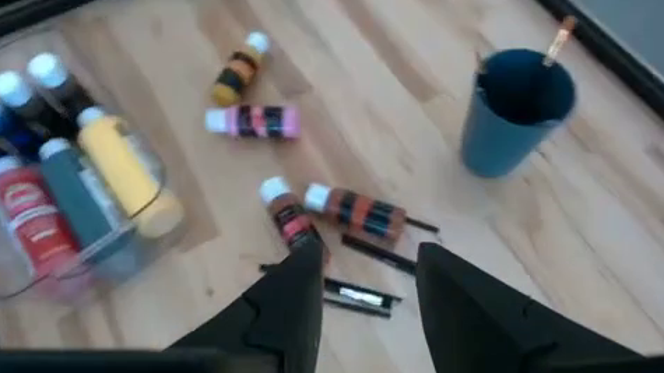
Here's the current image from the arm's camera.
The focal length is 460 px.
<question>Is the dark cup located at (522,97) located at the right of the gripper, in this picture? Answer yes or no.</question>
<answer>yes</answer>
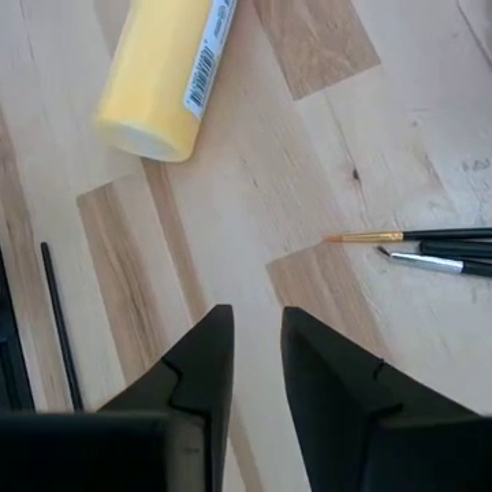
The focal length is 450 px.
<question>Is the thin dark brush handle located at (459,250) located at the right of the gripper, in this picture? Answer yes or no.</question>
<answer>yes</answer>
